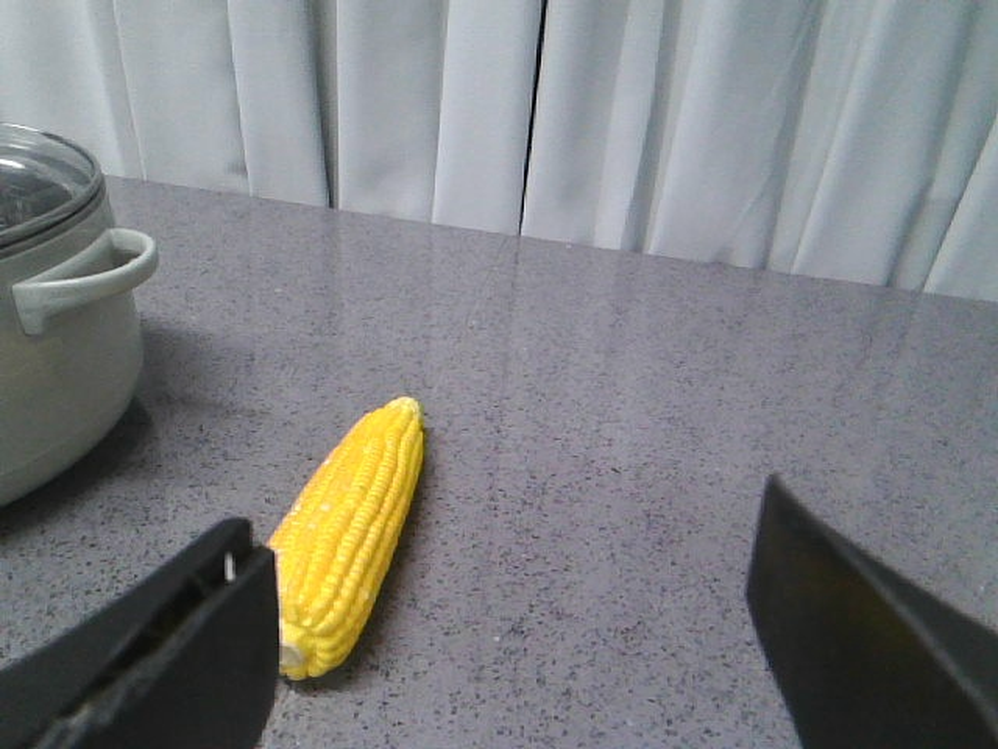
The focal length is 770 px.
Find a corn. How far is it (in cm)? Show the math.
Pixel: (351, 532)
Edges: (288, 513), (394, 556)
Size in pixels = √((394 − 288)² + (556 − 513)²) = 114 px
True size ≈ 5.0 cm
Depth = focal length × true size ÷ size in pixels = 770 × 5.0 ÷ 114 = 33.8 cm
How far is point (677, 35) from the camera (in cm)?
66.0
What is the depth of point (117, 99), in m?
0.775
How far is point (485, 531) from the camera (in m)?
0.397
